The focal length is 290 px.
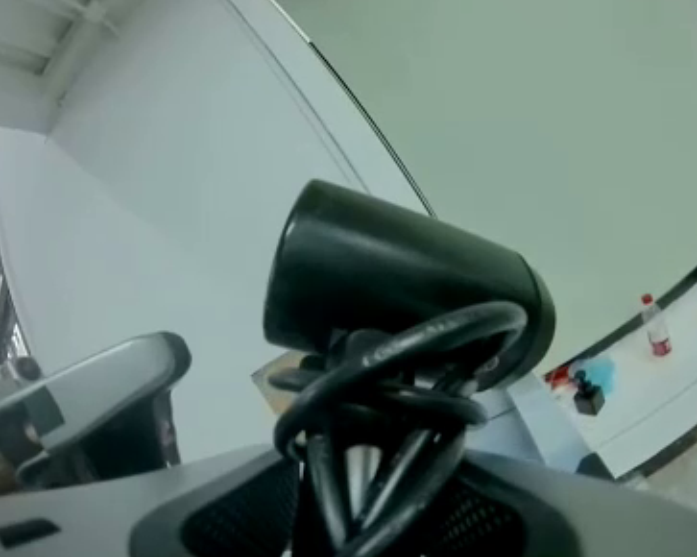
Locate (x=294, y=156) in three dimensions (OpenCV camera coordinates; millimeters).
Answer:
(-147, -336, 766)

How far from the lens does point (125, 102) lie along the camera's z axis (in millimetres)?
909

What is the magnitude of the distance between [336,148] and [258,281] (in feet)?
1.396

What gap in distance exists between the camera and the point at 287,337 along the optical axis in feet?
0.396

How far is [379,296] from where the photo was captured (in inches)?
4.40

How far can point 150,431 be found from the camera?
140 mm

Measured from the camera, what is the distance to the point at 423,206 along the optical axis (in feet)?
2.195

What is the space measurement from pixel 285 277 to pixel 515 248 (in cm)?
86.2

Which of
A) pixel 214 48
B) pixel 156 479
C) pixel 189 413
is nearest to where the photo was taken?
pixel 156 479

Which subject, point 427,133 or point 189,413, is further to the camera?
point 189,413

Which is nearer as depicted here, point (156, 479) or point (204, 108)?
point (156, 479)

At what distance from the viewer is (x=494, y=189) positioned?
79.3cm

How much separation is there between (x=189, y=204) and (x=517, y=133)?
3.406 feet

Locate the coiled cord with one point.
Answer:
(388, 383)

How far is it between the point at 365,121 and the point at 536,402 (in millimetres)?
690

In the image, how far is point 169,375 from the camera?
0.413 ft

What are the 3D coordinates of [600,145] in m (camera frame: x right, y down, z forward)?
(0.773, -0.431, 0.693)

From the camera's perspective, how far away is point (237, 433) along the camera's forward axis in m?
0.908
